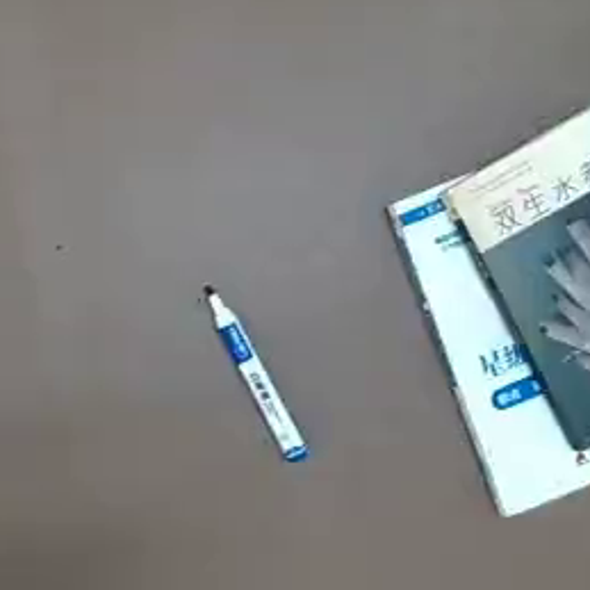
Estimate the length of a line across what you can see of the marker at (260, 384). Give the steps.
True size: about 13.6 cm
Edge pixels: (210, 288), (299, 460)
Size in the image = sqrt((299 - 210)^2 + (460 - 288)^2) = 194 px
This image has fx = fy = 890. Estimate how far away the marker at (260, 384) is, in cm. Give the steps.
Distance = focal length * true size / size in the image = 890 * 13.6 / 194 = 62.4 cm
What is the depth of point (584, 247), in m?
0.60
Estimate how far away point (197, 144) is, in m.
0.61
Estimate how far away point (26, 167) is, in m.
0.61
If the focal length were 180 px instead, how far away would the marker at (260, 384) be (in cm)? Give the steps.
Distance = focal length * true size / size in the image = 180 * 13.6 / 194 = 12.6 cm
